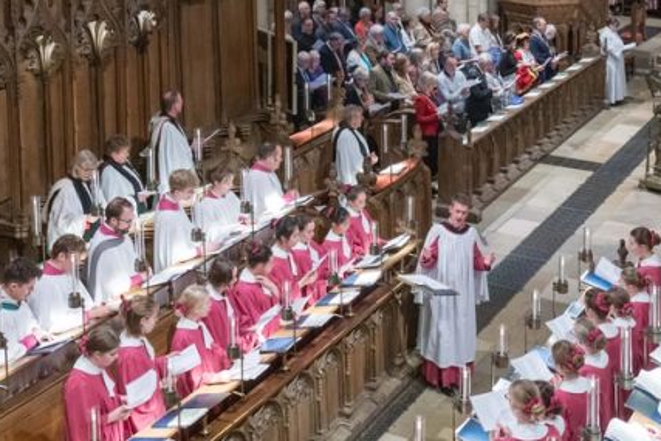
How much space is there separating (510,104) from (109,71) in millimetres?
6790

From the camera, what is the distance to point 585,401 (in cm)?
879

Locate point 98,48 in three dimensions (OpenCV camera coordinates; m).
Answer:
(-2.30, -1.70, 13.96)

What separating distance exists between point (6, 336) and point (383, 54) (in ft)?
34.6

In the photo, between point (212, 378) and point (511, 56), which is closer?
point (212, 378)

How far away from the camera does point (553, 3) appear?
2410 cm

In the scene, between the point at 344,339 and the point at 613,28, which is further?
the point at 613,28

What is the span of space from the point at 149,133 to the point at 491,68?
7.16 meters

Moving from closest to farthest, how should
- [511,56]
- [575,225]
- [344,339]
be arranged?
[344,339]
[575,225]
[511,56]

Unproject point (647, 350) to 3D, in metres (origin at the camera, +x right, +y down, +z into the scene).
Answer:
(2.43, 0.99, 10.45)

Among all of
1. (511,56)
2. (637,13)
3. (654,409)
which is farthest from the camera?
(637,13)

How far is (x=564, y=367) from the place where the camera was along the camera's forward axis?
8517 mm

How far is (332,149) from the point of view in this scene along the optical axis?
15823 millimetres

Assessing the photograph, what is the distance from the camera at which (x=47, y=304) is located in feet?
34.1

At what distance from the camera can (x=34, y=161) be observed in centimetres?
1345

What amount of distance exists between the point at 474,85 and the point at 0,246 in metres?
7.99

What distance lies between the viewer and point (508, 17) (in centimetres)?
2448

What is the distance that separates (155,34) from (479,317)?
4.56 metres

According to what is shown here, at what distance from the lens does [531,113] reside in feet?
62.9

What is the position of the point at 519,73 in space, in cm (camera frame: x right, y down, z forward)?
(275, -214, 2013)

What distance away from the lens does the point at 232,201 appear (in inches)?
496

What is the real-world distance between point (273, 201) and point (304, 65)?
5.78 m

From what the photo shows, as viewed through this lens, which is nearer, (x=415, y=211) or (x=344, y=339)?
(x=344, y=339)
